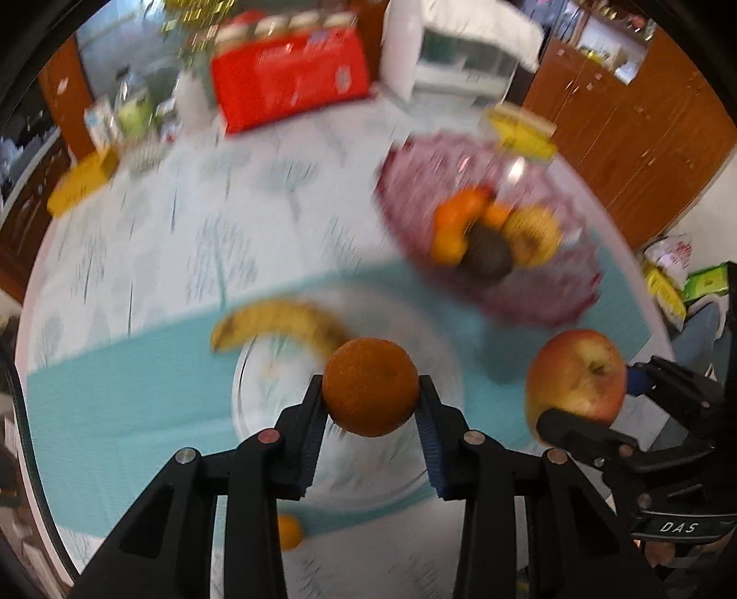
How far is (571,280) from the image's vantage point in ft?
0.83

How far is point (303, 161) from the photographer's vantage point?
36.0 centimetres

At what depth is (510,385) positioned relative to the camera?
0.26 m

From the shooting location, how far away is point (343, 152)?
0.38m

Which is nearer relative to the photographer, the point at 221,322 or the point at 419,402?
the point at 419,402

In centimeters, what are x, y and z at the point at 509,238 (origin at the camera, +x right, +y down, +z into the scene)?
(15.5, -8.1, 27.4)

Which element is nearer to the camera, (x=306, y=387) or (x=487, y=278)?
(x=306, y=387)

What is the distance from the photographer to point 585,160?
1274 mm

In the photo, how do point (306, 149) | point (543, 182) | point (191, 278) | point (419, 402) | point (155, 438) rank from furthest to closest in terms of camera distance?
1. point (306, 149)
2. point (543, 182)
3. point (191, 278)
4. point (155, 438)
5. point (419, 402)

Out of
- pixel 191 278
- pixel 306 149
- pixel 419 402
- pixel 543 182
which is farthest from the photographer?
pixel 306 149

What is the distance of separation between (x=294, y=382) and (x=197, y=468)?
179 mm

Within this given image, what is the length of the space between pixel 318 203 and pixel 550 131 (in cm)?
47.6

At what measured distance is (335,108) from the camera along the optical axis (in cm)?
43.8

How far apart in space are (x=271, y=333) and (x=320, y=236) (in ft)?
0.40

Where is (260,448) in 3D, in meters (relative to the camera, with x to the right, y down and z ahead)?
(-0.031, 0.040, 0.072)

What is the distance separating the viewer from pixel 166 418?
0.21 m

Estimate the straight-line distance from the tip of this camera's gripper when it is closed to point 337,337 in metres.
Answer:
0.10

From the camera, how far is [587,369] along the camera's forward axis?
0.351ft

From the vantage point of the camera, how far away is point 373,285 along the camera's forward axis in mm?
285

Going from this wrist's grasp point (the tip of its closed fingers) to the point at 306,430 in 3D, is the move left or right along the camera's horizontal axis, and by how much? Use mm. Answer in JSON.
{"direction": "left", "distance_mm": 19}

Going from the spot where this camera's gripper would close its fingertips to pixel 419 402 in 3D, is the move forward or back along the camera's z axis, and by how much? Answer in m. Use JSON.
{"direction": "back", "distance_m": 0.023}

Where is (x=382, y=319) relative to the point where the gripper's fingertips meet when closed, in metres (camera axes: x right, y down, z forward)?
(0.015, -0.028, 0.141)

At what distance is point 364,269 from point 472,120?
476mm

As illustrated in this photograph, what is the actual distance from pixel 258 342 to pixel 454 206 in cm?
24.6

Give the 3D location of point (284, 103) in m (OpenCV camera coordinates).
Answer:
(-0.138, -0.351, 0.367)

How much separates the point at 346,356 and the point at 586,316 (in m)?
0.36

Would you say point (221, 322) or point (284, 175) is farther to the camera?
point (284, 175)
